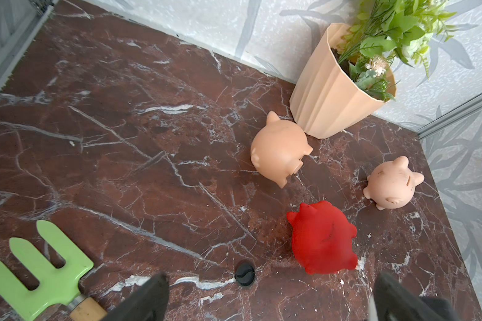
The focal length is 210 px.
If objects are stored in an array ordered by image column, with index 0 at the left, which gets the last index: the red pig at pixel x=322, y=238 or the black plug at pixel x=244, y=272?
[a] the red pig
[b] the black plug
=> a
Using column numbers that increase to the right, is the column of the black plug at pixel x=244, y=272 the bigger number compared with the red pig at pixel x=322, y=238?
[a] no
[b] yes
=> a
